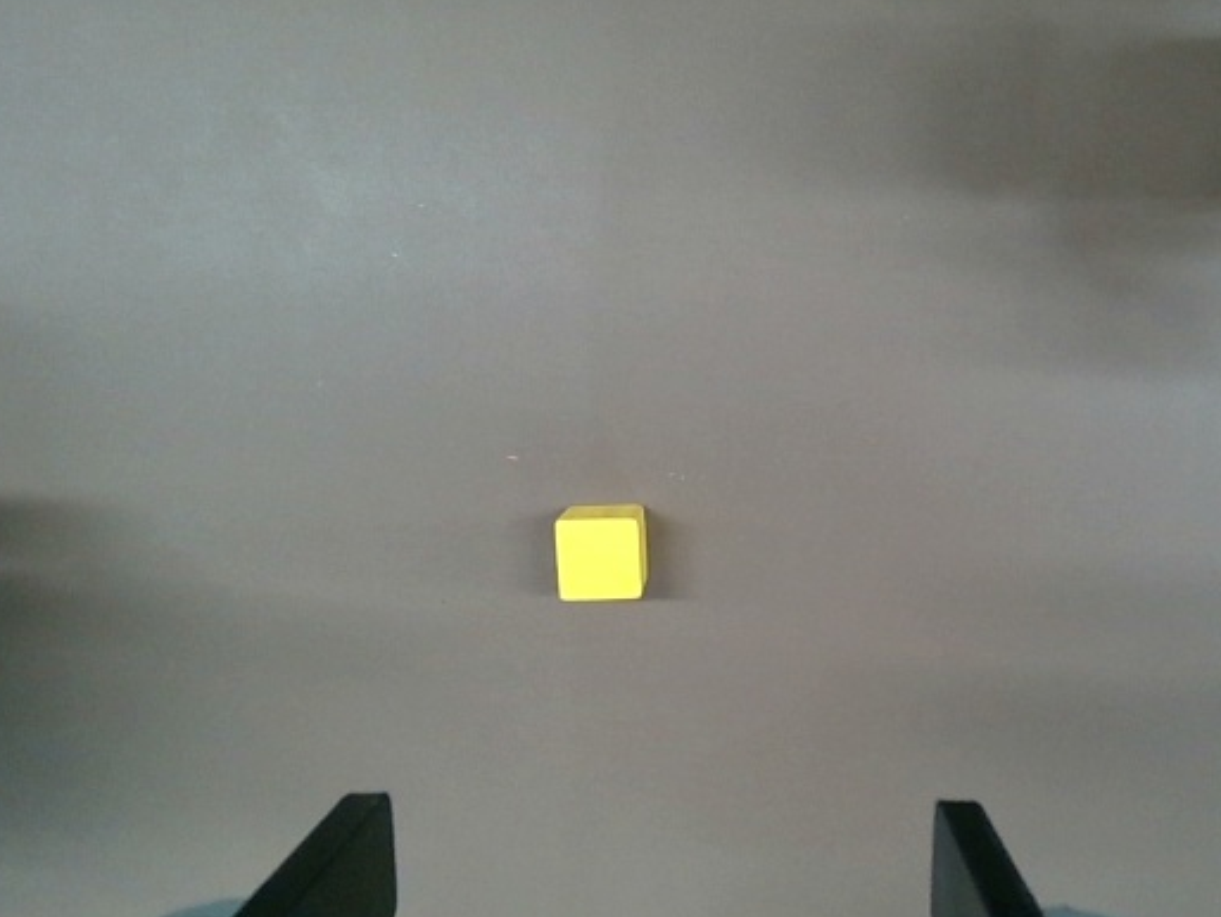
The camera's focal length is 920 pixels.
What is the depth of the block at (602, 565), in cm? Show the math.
Actual size ≈ 5.5 cm
Opposite edges: (602, 507), (602, 599)
Size in the image = 599 − 507 = 92 px
Distance = focal length × actual size ÷ size in the image = 920 × 5.5 ÷ 92 = 55.0 cm
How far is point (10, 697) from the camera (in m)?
0.624
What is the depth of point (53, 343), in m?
0.585
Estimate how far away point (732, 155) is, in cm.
55.6
